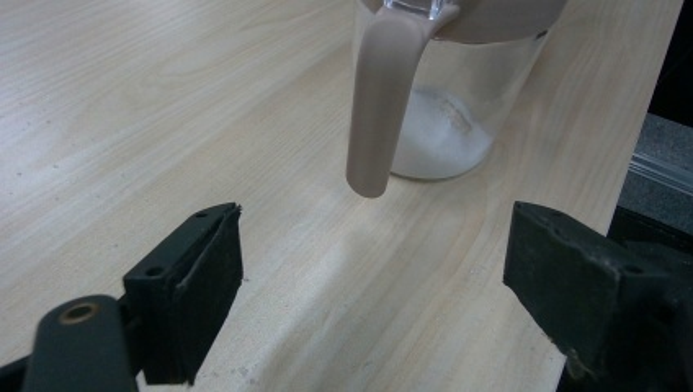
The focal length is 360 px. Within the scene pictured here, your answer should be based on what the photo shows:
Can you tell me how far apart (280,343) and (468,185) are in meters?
0.118

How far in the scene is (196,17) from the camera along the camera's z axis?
27.1 cm

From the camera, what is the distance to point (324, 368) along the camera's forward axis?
0.128 meters

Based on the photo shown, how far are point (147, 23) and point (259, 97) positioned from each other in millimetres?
125

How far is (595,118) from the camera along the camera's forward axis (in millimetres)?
221

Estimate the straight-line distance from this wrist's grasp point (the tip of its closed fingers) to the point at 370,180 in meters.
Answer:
0.027

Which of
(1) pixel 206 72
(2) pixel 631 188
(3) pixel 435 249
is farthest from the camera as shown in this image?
(2) pixel 631 188

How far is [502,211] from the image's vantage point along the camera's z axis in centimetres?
17.4

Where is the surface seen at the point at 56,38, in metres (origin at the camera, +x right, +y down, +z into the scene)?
(-0.202, -0.110, 0.245)

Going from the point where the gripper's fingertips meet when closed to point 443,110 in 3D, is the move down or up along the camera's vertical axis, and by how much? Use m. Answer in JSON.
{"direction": "up", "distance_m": 0.044}

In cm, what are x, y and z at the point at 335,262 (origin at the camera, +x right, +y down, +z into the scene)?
(-0.5, 2.9, 15.4)

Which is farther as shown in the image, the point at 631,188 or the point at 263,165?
the point at 631,188

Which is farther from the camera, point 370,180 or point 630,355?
point 370,180

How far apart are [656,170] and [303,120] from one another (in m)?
1.202

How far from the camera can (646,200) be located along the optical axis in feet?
3.083

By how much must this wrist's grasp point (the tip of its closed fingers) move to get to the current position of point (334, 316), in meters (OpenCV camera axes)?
(-0.015, 0.040, 0.027)

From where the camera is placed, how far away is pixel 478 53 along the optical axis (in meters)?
0.126

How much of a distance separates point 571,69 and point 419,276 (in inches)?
8.20

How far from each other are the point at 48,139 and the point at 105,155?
1.41 inches

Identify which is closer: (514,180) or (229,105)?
(514,180)

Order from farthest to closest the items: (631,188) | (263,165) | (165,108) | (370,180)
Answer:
(631,188) → (165,108) → (263,165) → (370,180)

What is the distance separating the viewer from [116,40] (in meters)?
0.248

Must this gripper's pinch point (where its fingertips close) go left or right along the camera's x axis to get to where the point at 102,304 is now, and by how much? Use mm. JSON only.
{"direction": "left", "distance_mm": 54}

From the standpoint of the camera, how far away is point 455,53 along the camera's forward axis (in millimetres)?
126

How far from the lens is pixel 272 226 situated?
16.4cm

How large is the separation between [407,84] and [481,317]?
9.7 cm

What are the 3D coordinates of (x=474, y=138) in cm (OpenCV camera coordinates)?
(6.0, -2.8, 16.7)
